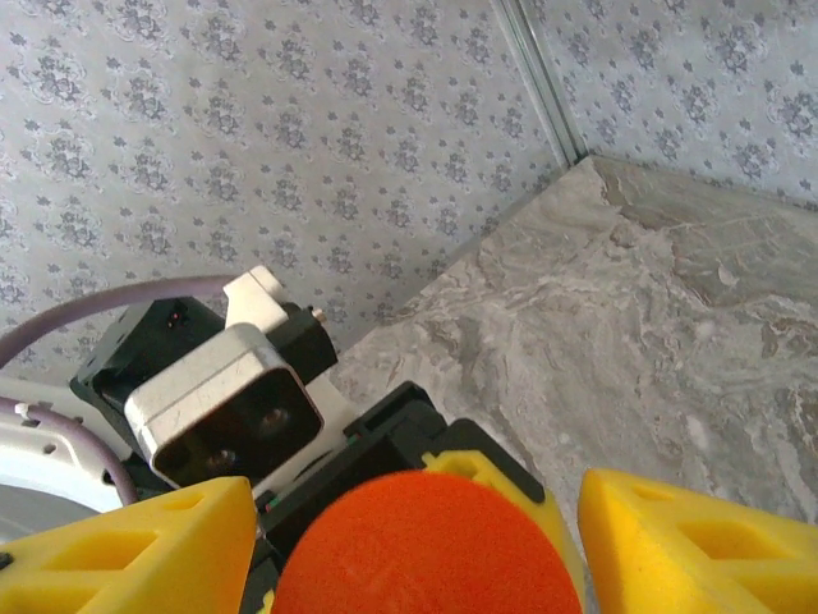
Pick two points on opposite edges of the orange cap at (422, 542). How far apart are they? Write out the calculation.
Physical size ≈ 4.1 cm
Edge pixels: (299, 542), (550, 542)
Size in pixels = 550 − 299 = 251 px
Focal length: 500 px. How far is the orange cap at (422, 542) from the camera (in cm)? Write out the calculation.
Depth = focal length × physical size / size in pixels = 500 × 4.1 / 251 = 8.2 cm
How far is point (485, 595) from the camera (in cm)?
7.5
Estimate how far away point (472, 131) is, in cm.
76.9
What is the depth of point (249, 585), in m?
0.149
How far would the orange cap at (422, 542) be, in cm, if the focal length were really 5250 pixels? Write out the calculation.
Depth = focal length × physical size / size in pixels = 5250 × 4.1 / 251 = 85.8 cm
